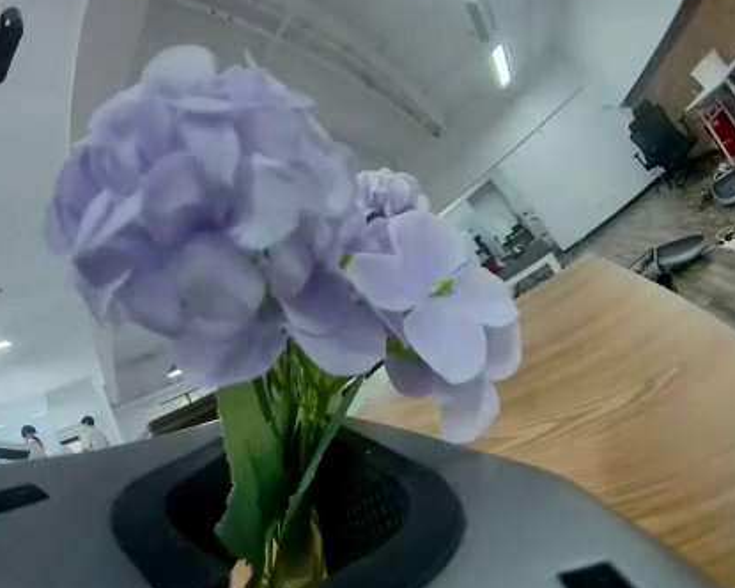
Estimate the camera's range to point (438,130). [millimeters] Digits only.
4502
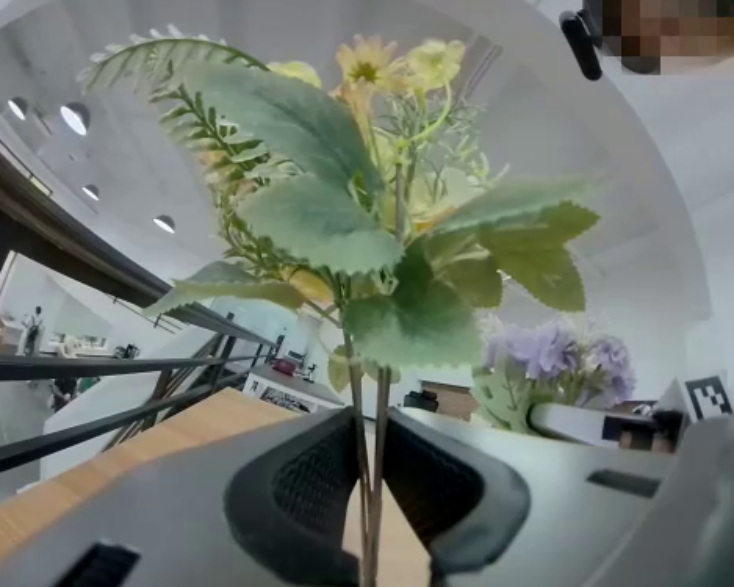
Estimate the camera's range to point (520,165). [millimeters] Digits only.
1992
